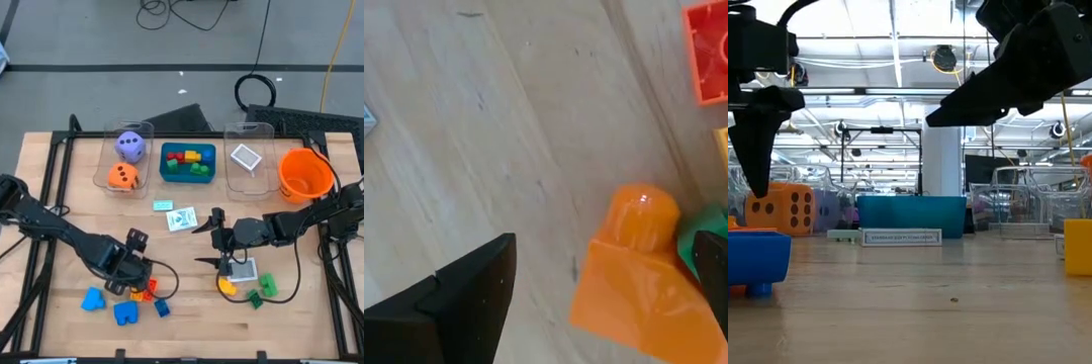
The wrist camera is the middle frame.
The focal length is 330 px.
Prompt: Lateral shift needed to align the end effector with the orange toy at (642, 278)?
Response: Right 1.2 centimetres.

